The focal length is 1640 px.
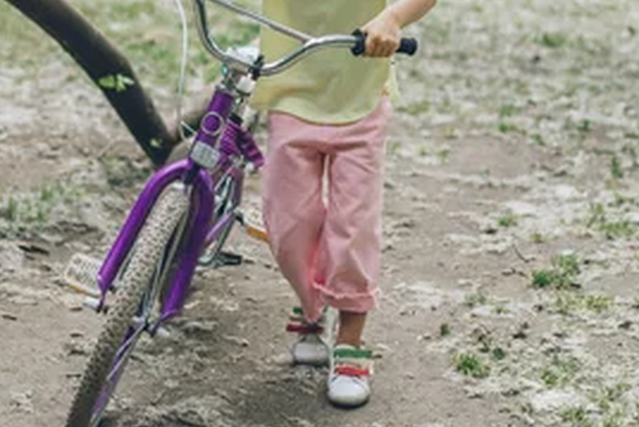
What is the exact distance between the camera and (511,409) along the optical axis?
4526 millimetres

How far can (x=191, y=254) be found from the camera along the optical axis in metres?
4.21

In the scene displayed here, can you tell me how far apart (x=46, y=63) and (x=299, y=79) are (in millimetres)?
3997

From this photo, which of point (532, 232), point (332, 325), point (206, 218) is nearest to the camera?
point (206, 218)

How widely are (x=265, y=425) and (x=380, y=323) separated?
894mm

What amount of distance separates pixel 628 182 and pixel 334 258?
249 centimetres

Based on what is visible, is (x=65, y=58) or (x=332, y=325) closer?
(x=332, y=325)

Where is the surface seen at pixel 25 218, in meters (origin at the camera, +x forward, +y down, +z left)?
(5.88, 0.02, 1.06)

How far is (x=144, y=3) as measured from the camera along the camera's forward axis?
9751mm

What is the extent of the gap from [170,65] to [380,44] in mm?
4406

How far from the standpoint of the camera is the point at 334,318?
517cm

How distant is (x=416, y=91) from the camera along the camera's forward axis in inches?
322

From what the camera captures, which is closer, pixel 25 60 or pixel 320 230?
pixel 320 230

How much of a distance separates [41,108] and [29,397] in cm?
312

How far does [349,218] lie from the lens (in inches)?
177

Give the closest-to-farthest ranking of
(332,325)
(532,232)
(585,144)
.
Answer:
(332,325), (532,232), (585,144)

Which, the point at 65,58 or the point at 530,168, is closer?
the point at 530,168

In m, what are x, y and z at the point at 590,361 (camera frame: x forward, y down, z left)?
(4.86, 0.43, -0.79)

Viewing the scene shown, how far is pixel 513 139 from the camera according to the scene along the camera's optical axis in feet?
24.1

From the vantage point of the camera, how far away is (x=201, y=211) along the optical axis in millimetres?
4152

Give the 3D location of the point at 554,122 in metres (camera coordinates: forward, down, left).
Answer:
(7.63, -0.42, -1.09)

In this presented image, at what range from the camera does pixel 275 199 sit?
4.58 metres

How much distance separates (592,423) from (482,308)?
0.94 m
